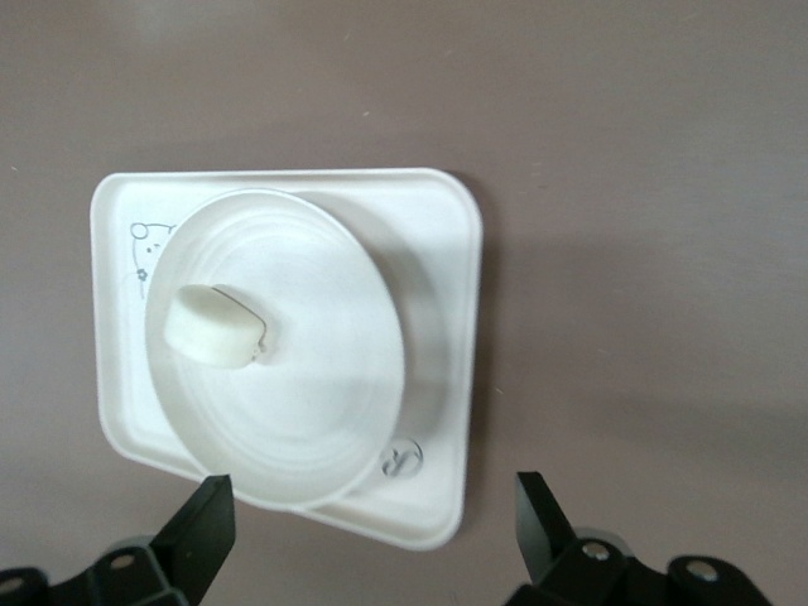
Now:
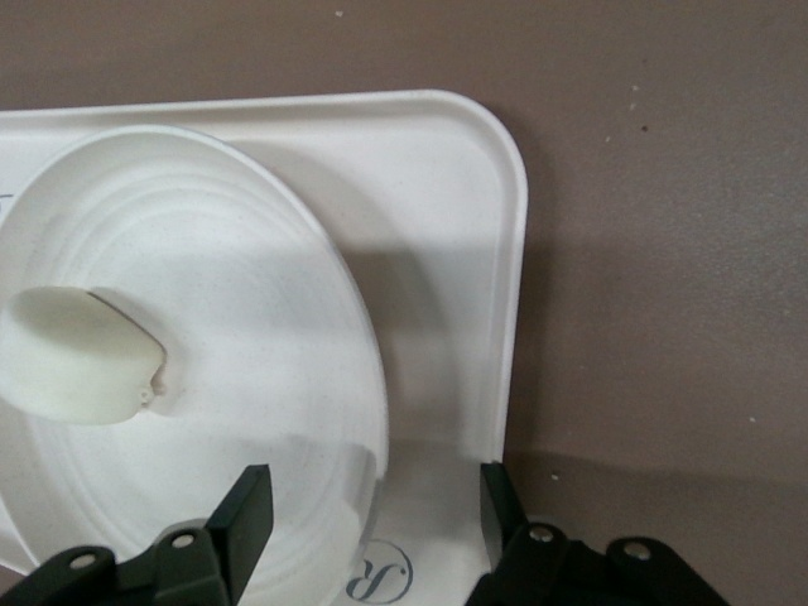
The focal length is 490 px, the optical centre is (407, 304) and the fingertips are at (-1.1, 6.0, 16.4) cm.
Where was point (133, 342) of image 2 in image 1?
[247, 319]
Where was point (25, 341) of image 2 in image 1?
[191, 318]
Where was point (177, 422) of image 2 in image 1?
[273, 369]
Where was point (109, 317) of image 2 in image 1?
[230, 303]
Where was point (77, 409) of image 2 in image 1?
[220, 359]
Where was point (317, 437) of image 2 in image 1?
[362, 374]
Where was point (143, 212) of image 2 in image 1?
[249, 237]
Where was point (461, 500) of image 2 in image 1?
[449, 414]
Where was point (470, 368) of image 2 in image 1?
[452, 326]
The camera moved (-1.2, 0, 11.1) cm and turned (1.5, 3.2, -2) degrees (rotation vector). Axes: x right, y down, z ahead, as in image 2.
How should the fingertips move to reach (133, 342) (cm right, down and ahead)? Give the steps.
Match in image 1: (247, 319)
Lens distortion: small
Corrected for the turn = (247, 319) rotated by (-1.5, -3.2, 2) degrees = (215, 326)
Parallax in x = 215 − 133 = 82 px
Pixels from centre = 215 − 407 = -192 px
Depth = (focal length × move right − pixels from centre × move ahead) ÷ parallax = (490 × (-1.2) − (-192) × 11.1) ÷ 82 = (-588 − (-2131.2)) ÷ 82 = 1543.2 ÷ 82 = 18.8 cm
Right of the camera = (x − centre x) × depth ÷ focal length = (133 − 407) × 18.8 ÷ 490 = -10.5 cm
Down from the camera = (y − centre y) × depth ÷ focal length = (342 − 304) × 18.8 ÷ 490 = 1.5 cm
From the fingertips = (right, down, depth) − fingertips = (-10.5, 1.5, 18.8) − (-1.1, 6.0, 16.4) = (-9.4, -4.5, 2.4) cm
Between the fingers? no
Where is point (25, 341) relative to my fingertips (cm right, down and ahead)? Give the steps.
Match in image 1: (191, 318)
Lens distortion: small
Corrected for the turn = (191, 318) rotated by (-1.5, -3.2, 2) degrees = (157, 323)
Parallax in x = 157 − 25 = 132 px
Pixels from centre = 157 − 407 = -250 px
Depth = (focal length × move right − pixels from centre × move ahead) ÷ parallax = (490 × (-1.2) − (-250) × 11.1) ÷ 132 = (-588 − (-2775)) ÷ 132 = 2187 ÷ 132 = 16.6 cm
Right of the camera ≈ -13.1 cm
Down from the camera ≈ 1.3 cm
From the fingertips = (right, down, depth) − fingertips = (-13.1, 1.3, 16.6) − (-1.1, 6.0, 16.4) = (-12.0, -4.7, 0.2) cm
Between the fingers? no
